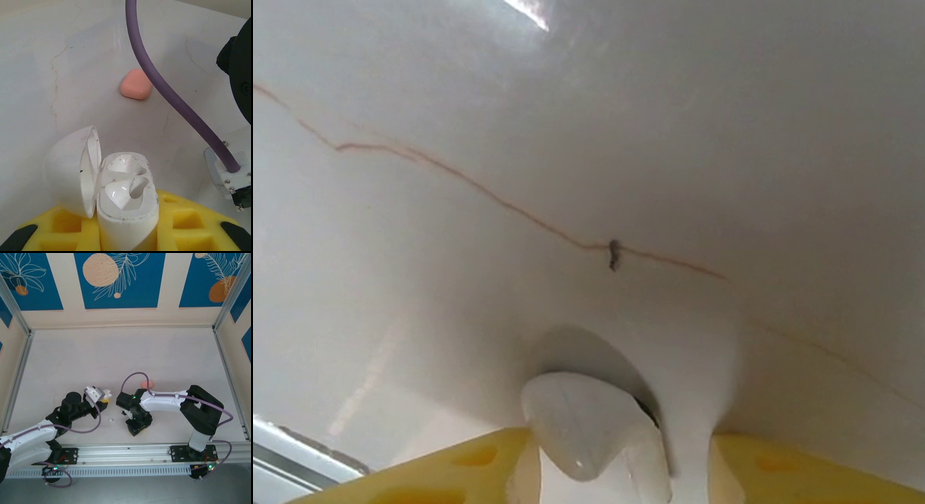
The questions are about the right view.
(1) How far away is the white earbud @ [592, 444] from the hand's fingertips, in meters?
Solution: 0.016 meters
